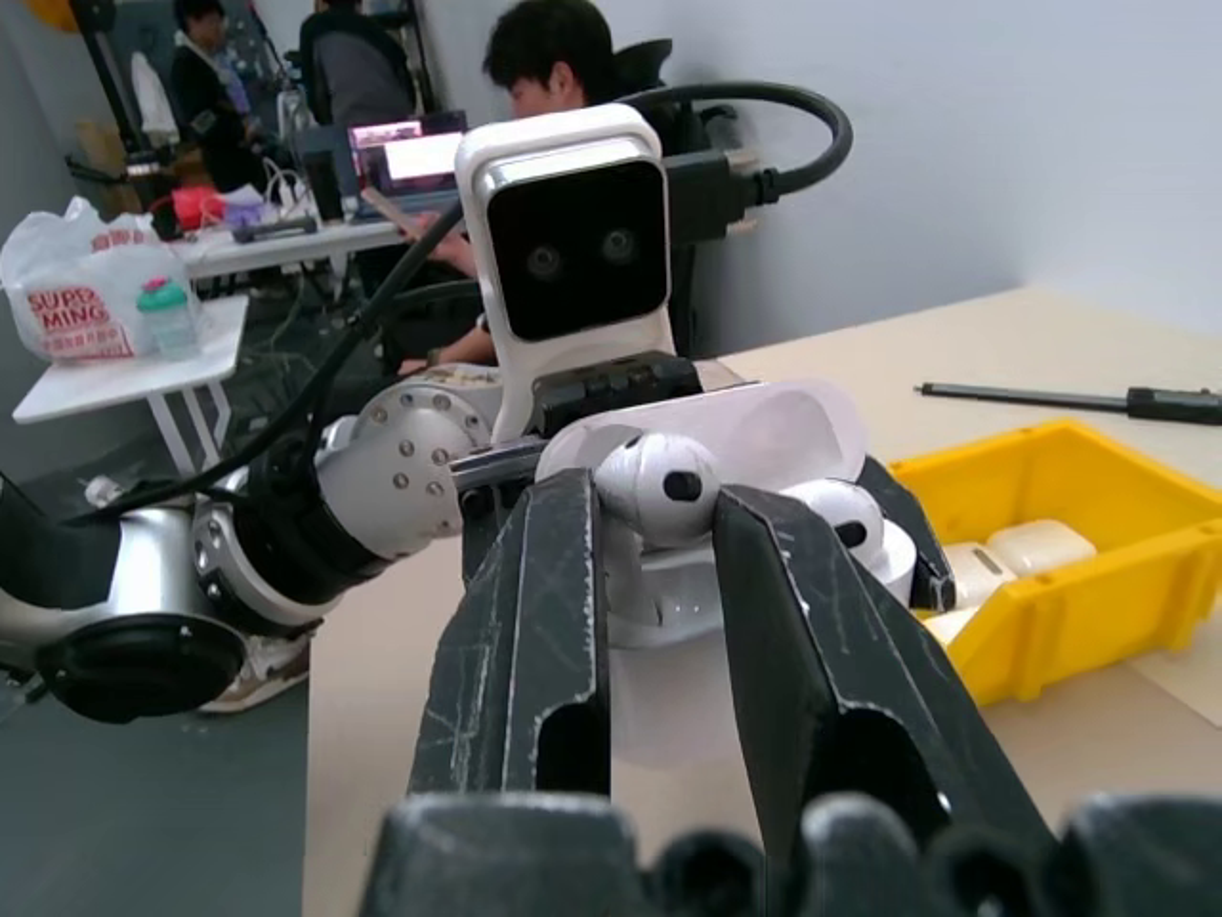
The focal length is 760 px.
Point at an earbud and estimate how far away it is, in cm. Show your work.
Location: (657, 486)
Edges: (628, 524), (705, 447)
Apparent size = sqrt((705 - 628)^2 + (524 - 447)^2) = 109 px
Real size ≈ 1.5 cm
Distance from the camera = focal length * real size / apparent size = 760 * 1.5 / 109 = 10.5 cm
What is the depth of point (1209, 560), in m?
0.332
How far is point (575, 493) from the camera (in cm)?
8.2
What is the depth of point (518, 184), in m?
0.157
